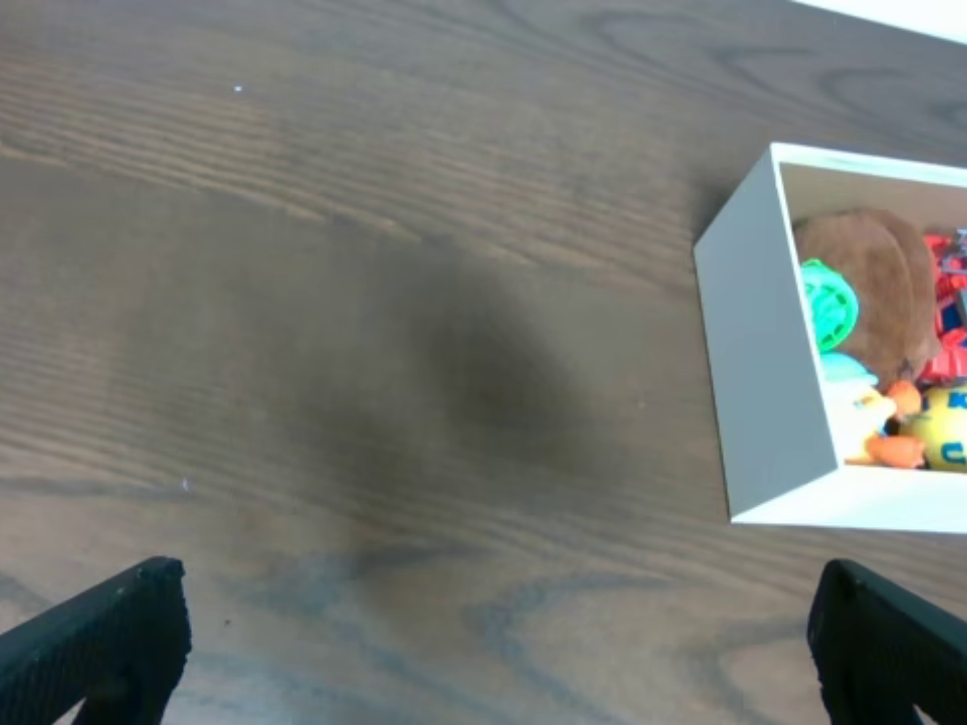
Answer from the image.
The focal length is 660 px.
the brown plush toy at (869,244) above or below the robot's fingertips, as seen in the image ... Above.
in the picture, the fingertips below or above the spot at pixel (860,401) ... Below.
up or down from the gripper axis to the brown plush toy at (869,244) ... Down.
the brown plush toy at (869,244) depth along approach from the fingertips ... 28.1 centimeters.
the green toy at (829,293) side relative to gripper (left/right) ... Right.
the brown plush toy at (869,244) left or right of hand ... Right.
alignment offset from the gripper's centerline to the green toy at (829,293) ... Right: 17.9 centimeters, down: 4.6 centimeters.
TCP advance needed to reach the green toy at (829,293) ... 25.6 centimeters.
